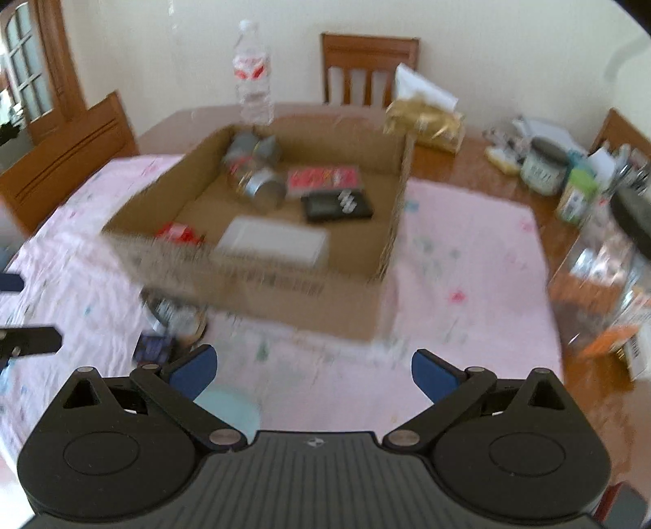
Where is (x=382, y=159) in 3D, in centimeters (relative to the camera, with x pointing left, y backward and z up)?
(-8.4, -35.4, 15.0)

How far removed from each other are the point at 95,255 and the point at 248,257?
0.274m

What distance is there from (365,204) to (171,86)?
1576 mm

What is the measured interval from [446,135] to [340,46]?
84.3cm

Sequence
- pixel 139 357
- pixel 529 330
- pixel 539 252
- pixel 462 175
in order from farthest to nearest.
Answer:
pixel 462 175, pixel 539 252, pixel 529 330, pixel 139 357

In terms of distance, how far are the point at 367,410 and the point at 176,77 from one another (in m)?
1.700

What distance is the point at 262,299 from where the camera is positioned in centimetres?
21.6

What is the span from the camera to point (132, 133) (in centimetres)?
59.0

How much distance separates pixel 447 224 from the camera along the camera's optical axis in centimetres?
31.9

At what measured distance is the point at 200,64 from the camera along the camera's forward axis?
44.55 inches

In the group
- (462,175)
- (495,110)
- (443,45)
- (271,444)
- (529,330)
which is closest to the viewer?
(271,444)

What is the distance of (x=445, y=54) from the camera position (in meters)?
0.865

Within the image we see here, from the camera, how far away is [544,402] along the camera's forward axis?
6.6 centimetres

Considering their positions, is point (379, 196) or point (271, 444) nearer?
point (271, 444)

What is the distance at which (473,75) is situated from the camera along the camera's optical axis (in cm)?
89.0

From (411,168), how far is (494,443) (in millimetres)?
419

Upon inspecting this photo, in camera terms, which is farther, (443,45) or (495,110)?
(495,110)

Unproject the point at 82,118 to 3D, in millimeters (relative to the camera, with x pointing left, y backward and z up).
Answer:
(541, -470, 372)

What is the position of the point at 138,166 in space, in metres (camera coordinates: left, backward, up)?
(0.324, -0.459, 0.205)

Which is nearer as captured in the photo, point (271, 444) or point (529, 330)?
point (271, 444)

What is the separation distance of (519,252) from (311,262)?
0.244 meters

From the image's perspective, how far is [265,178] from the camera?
29.1cm

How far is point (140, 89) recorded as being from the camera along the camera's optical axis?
127.8 cm
